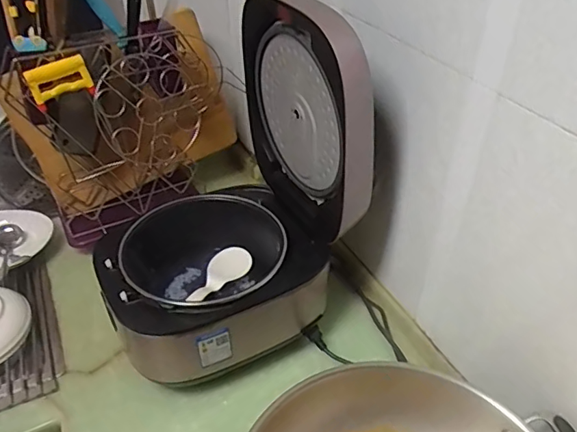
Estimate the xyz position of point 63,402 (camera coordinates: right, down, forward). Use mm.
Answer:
(-332, 278, 737)

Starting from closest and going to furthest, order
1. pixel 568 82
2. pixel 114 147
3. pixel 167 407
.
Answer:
1. pixel 568 82
2. pixel 167 407
3. pixel 114 147

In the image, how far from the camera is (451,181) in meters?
0.641

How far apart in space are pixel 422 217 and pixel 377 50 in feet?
0.772

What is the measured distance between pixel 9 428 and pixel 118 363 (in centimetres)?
16.8

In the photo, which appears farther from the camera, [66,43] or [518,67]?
[66,43]

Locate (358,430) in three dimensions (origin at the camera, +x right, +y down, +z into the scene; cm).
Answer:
(8.3, 25.4, 58.6)

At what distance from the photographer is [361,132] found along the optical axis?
59.9cm

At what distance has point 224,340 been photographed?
677 millimetres

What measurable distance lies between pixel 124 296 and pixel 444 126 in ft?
1.514

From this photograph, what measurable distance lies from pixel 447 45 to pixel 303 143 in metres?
0.237

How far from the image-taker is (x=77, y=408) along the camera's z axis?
728mm

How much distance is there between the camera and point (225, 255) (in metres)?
0.847

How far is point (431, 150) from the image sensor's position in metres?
0.661

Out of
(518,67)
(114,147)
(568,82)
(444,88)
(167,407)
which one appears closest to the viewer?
(568,82)

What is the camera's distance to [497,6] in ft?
1.628

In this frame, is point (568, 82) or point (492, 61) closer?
point (568, 82)

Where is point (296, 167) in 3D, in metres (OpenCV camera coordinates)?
(0.011, -0.071, 0.764)

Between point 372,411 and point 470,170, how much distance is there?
30.7 centimetres

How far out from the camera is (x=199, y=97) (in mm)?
927

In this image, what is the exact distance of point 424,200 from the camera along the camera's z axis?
709 mm

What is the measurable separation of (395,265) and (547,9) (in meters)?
0.431

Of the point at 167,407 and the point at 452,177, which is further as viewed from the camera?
the point at 167,407
